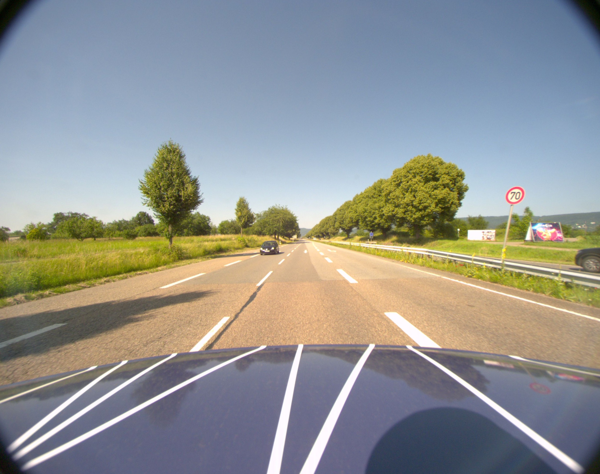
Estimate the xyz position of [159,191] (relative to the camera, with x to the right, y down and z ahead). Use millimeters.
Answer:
(-10808, -3623, 16050)

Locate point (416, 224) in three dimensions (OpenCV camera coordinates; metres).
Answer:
(21.53, -2.77, 39.25)

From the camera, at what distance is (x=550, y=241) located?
23.8 m

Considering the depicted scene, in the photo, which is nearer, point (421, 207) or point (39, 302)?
point (39, 302)

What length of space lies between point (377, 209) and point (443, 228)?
1584 centimetres

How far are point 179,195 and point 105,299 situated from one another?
12.5 metres

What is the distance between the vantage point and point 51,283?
8.43 metres

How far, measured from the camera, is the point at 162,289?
303 inches

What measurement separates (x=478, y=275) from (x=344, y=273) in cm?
487

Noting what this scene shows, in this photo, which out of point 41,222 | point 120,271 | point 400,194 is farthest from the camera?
point 41,222

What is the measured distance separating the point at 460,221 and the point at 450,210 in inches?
670

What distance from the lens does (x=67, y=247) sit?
636 inches

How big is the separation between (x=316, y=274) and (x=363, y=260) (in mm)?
5588

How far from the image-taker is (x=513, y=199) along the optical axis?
696 cm

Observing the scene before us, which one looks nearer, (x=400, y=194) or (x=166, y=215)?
(x=166, y=215)

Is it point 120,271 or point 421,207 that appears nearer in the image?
point 120,271

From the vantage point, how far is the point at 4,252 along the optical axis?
1217 cm

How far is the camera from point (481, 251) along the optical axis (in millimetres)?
21219

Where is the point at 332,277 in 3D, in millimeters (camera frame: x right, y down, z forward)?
(1271, 1543, 8628)

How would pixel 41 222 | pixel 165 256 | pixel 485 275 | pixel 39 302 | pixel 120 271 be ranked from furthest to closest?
pixel 41 222
pixel 165 256
pixel 120 271
pixel 485 275
pixel 39 302

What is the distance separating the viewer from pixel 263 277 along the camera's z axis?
9.25m

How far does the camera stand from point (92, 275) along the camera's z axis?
33.5ft

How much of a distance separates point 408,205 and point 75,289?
124 ft
